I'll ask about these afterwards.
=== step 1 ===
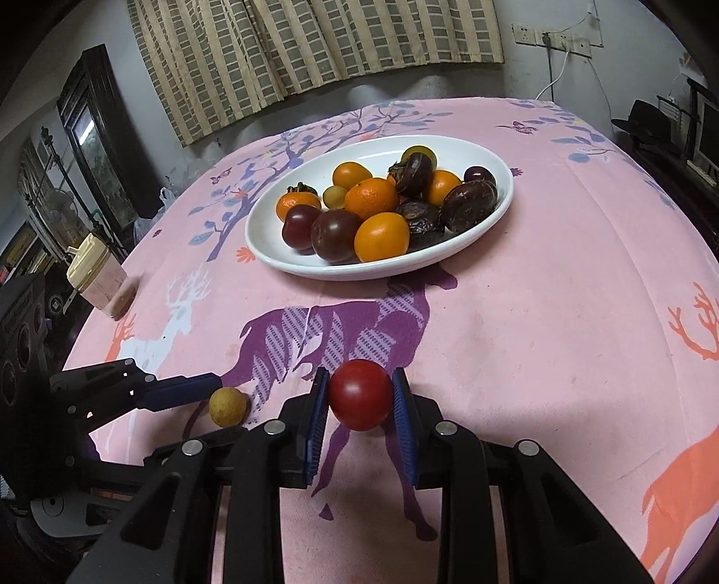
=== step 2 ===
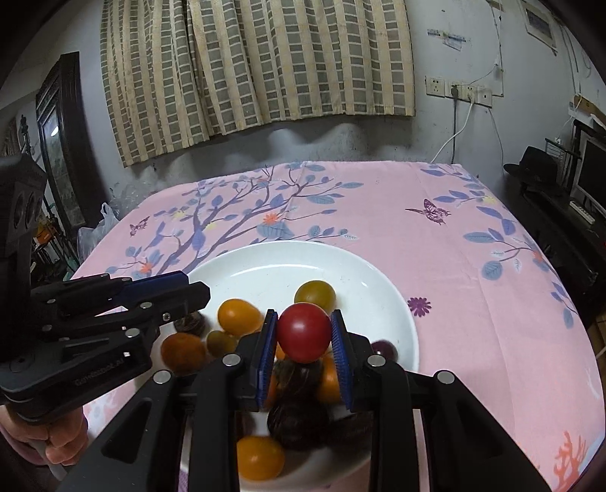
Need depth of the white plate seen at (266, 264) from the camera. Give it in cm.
~27.1 cm

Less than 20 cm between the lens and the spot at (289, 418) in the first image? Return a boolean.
true

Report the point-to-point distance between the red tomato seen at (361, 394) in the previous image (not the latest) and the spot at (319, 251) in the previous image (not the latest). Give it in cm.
~11.8 cm

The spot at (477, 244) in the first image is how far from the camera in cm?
~19.1 cm

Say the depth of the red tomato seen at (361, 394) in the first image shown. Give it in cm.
~10.7 cm

